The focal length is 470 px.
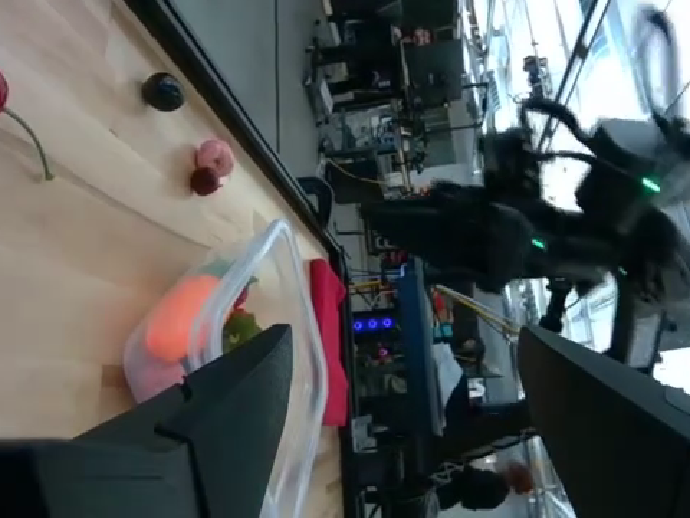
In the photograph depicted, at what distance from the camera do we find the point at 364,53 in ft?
13.236

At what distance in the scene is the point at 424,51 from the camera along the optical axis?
153.44 inches

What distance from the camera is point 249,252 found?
0.292 metres

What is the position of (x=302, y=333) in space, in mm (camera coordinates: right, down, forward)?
(-36, 63, 399)

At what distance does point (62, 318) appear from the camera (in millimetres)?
226

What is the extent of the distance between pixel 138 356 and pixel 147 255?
0.225 feet

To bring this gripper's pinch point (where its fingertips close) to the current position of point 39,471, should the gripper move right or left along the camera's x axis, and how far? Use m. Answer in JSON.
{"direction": "left", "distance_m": 0.038}

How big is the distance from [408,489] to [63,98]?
69.7 cm

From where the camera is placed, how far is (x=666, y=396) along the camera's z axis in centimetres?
6.8

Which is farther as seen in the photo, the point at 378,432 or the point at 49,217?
the point at 378,432

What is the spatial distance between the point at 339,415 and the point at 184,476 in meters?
0.655

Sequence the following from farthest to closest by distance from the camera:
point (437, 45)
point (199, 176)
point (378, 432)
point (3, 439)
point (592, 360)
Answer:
point (437, 45) → point (378, 432) → point (199, 176) → point (3, 439) → point (592, 360)

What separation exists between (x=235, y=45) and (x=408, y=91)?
6.157 feet

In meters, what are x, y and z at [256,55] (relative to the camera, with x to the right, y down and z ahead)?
(-0.566, -1.308, 3.019)

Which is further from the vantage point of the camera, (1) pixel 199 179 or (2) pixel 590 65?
(2) pixel 590 65

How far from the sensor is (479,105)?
448.8 centimetres

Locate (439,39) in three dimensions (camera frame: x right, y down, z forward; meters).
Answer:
(0.786, -1.825, 3.843)

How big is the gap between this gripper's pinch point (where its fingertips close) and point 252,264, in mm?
188

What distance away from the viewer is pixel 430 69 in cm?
399.6

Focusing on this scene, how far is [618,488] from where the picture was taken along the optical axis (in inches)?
2.73

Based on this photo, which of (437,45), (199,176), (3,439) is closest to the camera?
(3,439)

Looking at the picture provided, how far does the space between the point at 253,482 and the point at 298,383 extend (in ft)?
1.017

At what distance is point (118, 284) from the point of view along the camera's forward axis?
269 mm

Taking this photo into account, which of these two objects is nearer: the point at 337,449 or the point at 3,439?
the point at 3,439

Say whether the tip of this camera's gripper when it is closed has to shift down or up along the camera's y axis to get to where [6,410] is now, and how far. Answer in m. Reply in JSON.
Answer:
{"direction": "down", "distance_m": 0.041}

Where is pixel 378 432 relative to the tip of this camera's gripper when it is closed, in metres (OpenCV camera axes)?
(0.050, 0.309, 0.768)

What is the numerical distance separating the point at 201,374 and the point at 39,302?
177 mm
